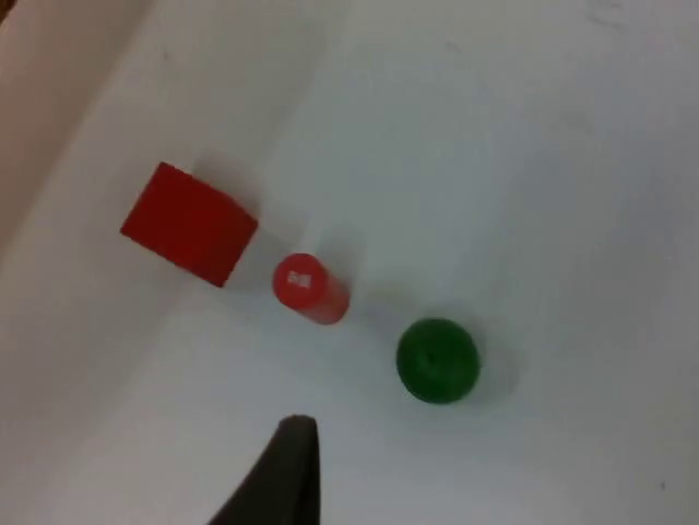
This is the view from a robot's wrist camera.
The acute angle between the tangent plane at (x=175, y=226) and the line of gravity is 82 degrees.
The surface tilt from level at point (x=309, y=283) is 10 degrees.
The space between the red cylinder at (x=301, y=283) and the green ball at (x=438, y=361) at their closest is 39 millimetres.
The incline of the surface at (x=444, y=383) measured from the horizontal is 31 degrees.
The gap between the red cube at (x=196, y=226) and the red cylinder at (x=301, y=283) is 50 millimetres.
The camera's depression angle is 72 degrees.
